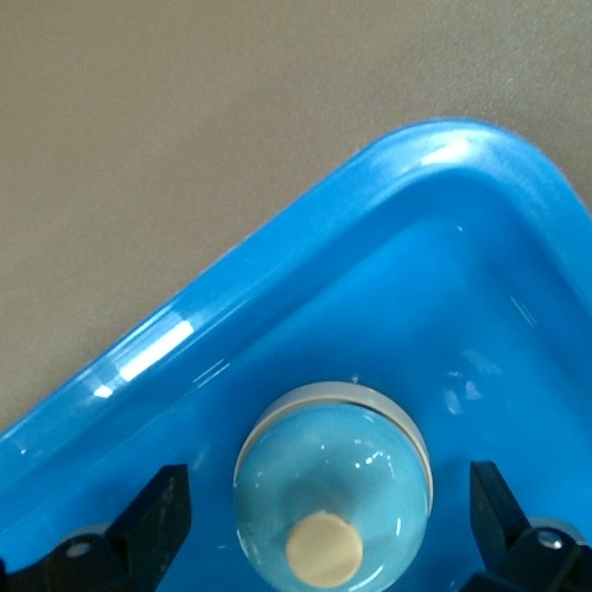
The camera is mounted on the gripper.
**Estimate how far the pale blue bell at 332,487 sits to the left or right of the gripper tips. [centimeters] Tell me briefly.**
For the pale blue bell at 332,487: 0.3 centimeters to the right.

